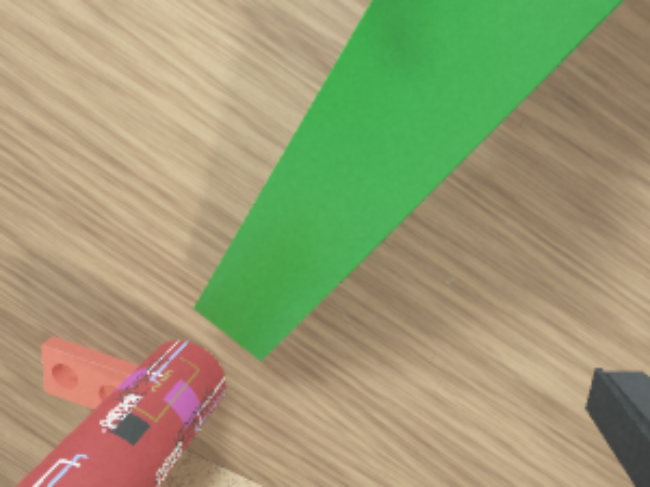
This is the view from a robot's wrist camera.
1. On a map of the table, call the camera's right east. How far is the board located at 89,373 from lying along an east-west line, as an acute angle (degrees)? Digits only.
12
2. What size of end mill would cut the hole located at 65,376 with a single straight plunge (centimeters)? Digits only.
2
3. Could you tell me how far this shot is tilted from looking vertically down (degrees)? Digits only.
26
